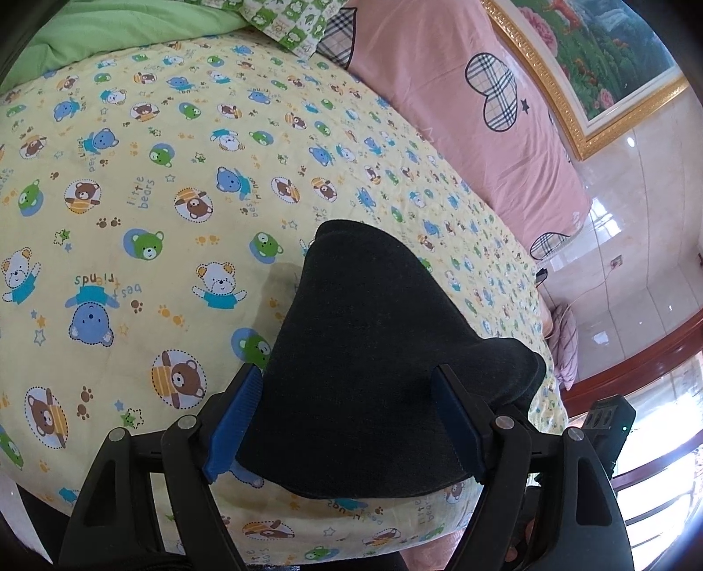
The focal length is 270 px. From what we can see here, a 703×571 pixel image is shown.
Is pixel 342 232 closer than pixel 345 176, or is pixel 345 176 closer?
pixel 342 232

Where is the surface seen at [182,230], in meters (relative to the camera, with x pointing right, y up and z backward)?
(-0.108, 0.042, -0.152)

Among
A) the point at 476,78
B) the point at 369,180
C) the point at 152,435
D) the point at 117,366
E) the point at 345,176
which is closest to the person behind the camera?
the point at 152,435

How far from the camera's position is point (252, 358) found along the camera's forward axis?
0.497 ft

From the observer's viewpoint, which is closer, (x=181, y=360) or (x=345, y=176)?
(x=181, y=360)

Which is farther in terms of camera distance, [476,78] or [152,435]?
[476,78]

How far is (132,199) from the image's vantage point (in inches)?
5.16

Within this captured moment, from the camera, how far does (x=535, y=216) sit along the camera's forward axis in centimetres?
66.8

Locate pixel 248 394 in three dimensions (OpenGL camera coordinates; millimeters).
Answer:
(-38, -39, -96)

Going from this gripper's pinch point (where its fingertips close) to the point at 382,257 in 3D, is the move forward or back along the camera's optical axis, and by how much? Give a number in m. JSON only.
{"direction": "forward", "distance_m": 0.025}

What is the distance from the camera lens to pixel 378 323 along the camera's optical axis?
13.7cm

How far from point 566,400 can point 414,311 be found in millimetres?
2108

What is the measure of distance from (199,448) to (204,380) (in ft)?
0.243

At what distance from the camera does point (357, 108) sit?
0.400m

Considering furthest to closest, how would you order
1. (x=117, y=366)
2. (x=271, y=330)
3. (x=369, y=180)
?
(x=369, y=180) → (x=271, y=330) → (x=117, y=366)

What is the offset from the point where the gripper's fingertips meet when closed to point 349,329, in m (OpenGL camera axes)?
(0.002, 0.018, -0.001)

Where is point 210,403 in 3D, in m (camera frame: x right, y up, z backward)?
(-0.047, -0.038, -0.080)

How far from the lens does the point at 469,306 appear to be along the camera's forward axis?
1.159 ft

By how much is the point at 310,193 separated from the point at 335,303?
0.163 m

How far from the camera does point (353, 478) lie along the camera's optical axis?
100 millimetres

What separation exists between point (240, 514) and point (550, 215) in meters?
0.984

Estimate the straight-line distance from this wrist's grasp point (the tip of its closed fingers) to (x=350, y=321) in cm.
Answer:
2.2

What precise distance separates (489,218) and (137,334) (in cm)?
74.3

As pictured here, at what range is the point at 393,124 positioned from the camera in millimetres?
458

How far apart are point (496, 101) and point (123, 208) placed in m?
0.699

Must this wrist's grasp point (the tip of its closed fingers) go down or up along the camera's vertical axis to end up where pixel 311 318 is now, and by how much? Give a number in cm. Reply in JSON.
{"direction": "up", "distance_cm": 2.3}

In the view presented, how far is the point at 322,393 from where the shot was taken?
11.5 cm
